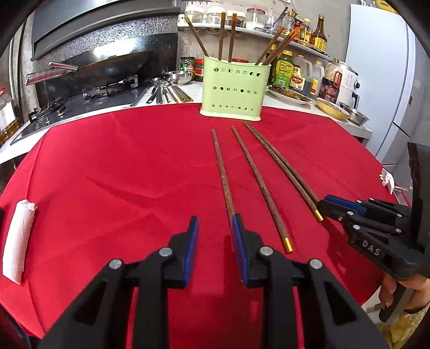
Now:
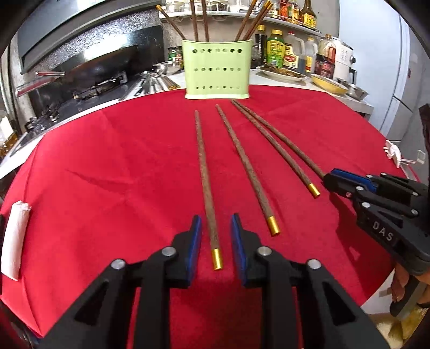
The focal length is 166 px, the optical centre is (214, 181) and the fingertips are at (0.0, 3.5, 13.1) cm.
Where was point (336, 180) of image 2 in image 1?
[329, 206]
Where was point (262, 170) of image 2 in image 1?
[276, 195]
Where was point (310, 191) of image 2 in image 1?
[315, 217]
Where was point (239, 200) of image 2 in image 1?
[257, 222]
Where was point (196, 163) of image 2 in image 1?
[217, 184]
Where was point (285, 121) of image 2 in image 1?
[291, 146]
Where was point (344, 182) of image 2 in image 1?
[336, 207]
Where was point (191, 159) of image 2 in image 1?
[210, 179]
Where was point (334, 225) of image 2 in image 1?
[325, 246]
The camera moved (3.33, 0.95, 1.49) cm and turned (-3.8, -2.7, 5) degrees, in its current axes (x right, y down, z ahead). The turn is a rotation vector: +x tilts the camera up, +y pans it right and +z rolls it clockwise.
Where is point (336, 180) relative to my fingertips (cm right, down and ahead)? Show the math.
Match in image 1: (329, 206)
Lens distortion: too large to triangulate
Depth ~ 13.9 cm
Right of the camera ~ 12.6 cm
Down from the camera ~ 0.0 cm
From the fingertips = (right, down, depth) - fingertips = (12.6, 0.0, 13.9) - (0.0, 3.5, 13.1) = (12.6, -3.5, 0.8) cm
Would closing now pinch that exact spot? no
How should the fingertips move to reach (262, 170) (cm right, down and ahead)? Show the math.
Match in image 1: (276, 195)
Lens distortion: too large to triangulate
Depth ~ 17.4 cm
Right of the camera = (x - centre x) * depth / focal length = (262 - 214) * 17.4 / 166 = 5.0 cm
Down from the camera = (y - centre y) * depth / focal length = (170 - 181) * 17.4 / 166 = -1.2 cm
From the fingertips = (right, down, depth) - fingertips = (5.0, -1.2, 17.4) - (0.0, 3.5, 13.1) = (5.0, -4.7, 4.3) cm
Would closing now pinch that exact spot? no
